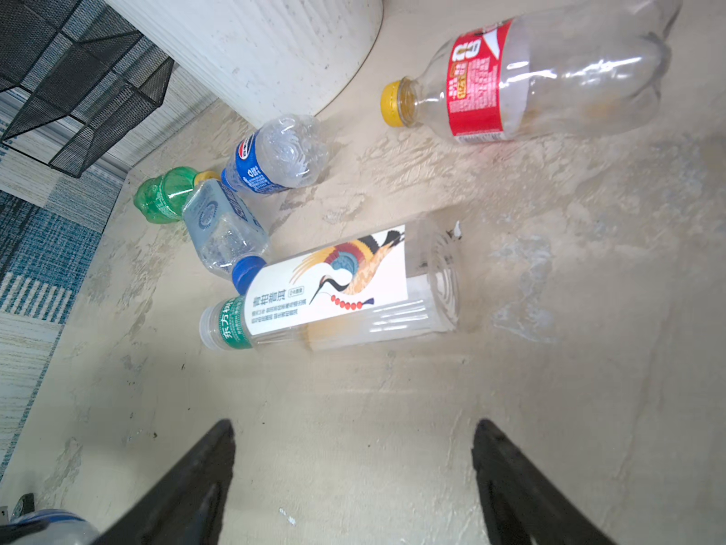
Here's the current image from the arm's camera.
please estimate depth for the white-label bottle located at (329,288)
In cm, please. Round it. 16 cm
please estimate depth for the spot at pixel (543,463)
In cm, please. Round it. 15 cm
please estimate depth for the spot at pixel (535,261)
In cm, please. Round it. 18 cm
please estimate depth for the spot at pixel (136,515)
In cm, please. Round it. 6 cm
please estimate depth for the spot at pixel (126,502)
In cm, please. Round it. 29 cm
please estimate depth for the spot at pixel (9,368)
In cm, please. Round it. 55 cm
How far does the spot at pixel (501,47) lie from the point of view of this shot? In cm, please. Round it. 17 cm
